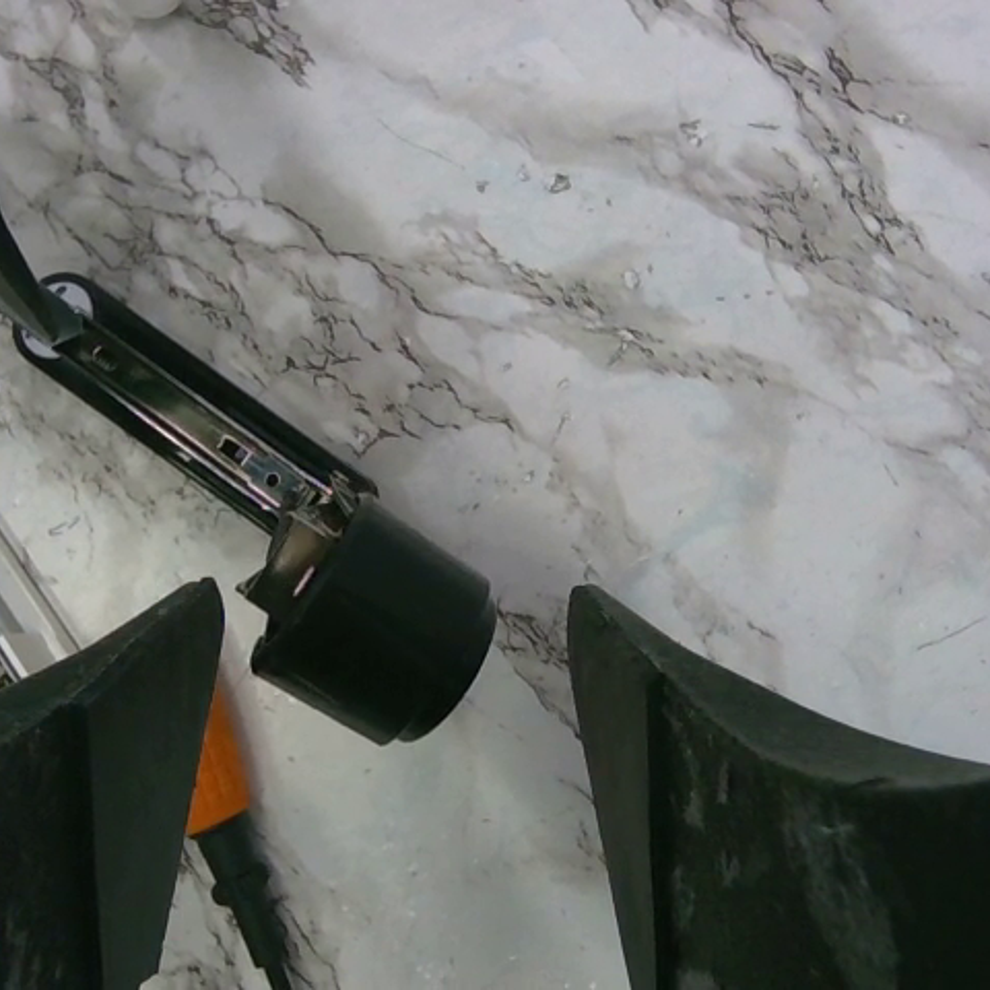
Input: What's the z-distance of the orange-handled screwdriver @ (x=219, y=826) from the camera?
Options: 23.4 centimetres | 39.8 centimetres
Output: 23.4 centimetres
Input: I need to center on the orange-handled screwdriver @ (x=219, y=826). Shift left or right?
Options: left | right
Output: left
